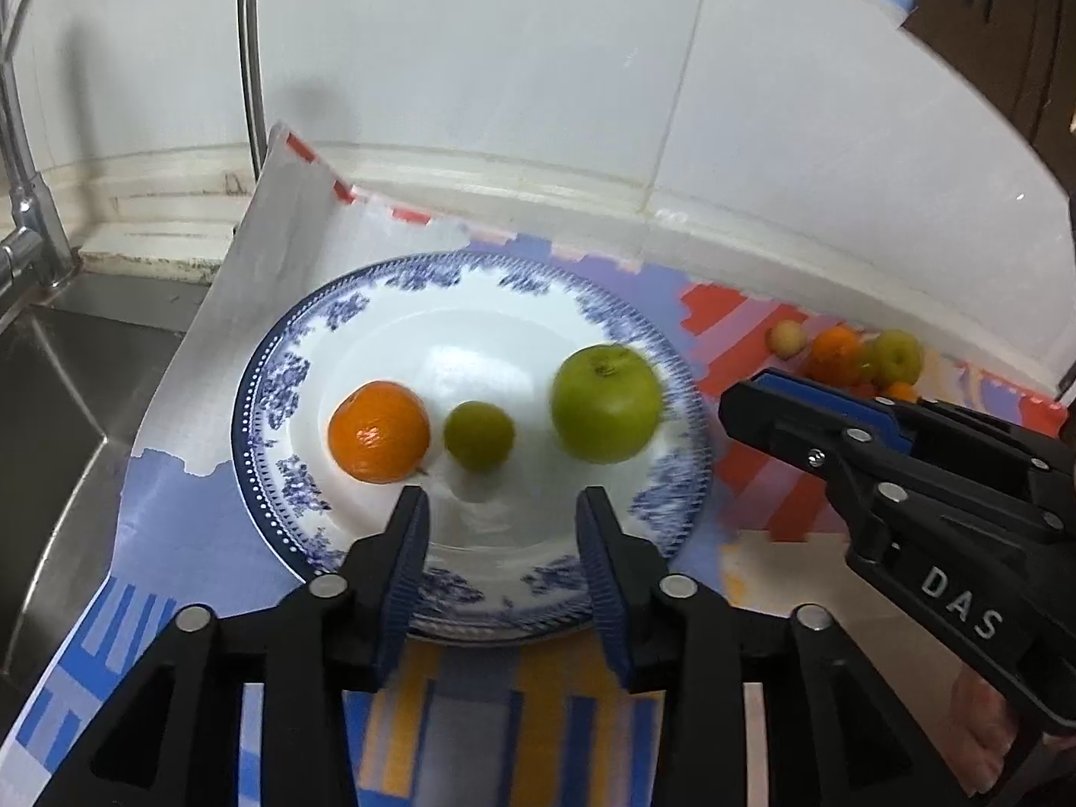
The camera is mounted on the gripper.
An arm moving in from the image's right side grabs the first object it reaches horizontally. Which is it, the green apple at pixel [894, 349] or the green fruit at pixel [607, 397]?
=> The green apple.
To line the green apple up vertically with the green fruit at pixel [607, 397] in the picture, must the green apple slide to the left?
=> Yes.
